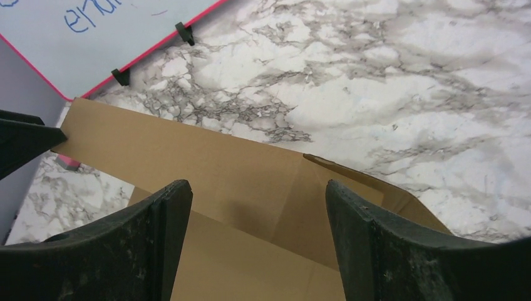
(1) How far must you still advance to be level with the box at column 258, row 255? Report lengths in cm.
Solution: 4.4 centimeters.
